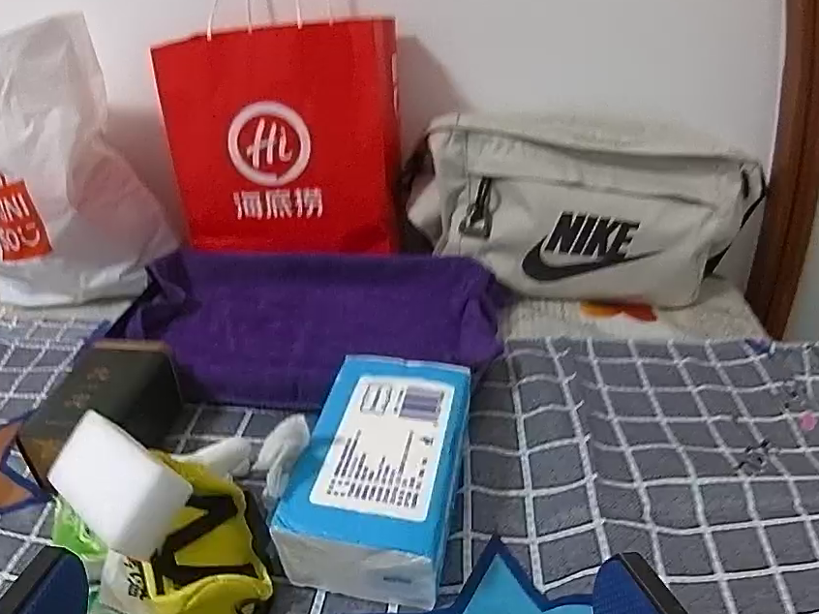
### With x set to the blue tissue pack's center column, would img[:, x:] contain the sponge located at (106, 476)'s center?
no

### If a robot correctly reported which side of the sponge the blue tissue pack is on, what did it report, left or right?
right

